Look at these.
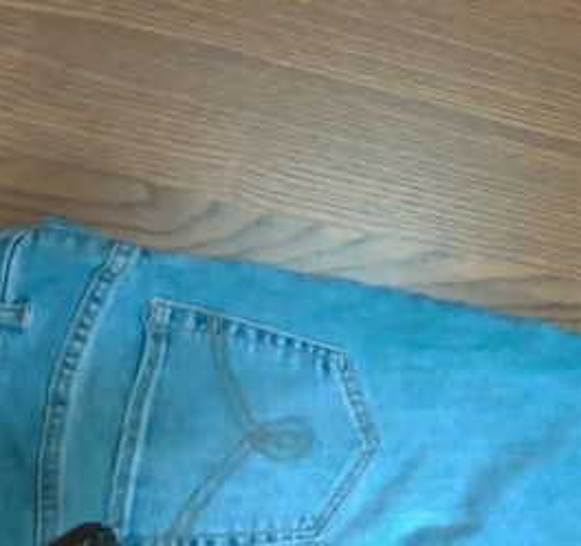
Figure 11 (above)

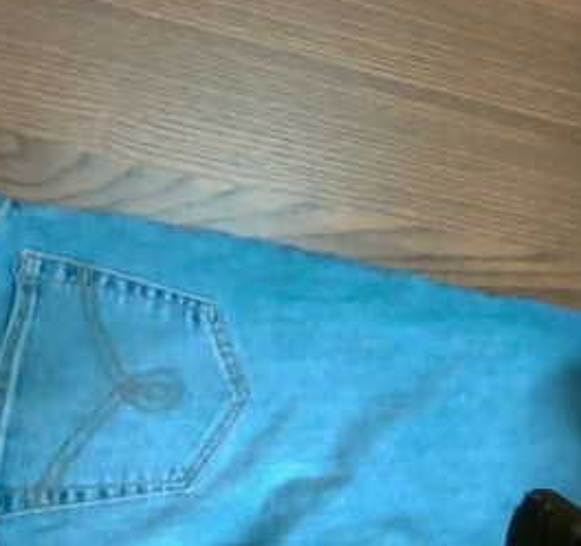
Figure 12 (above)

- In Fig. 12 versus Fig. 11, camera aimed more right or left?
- right
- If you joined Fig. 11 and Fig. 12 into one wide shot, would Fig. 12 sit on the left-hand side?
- no
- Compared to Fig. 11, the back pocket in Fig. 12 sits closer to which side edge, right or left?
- left
